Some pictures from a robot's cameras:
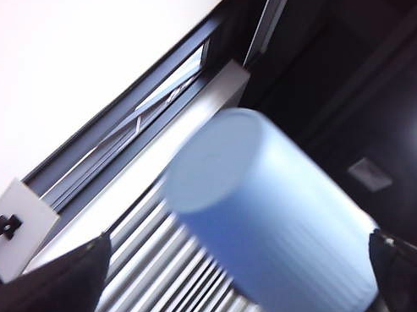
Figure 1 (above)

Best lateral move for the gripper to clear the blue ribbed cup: left.
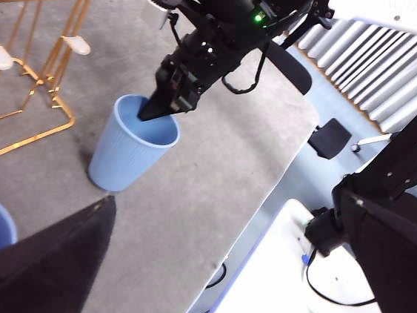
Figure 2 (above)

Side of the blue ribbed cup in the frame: left.
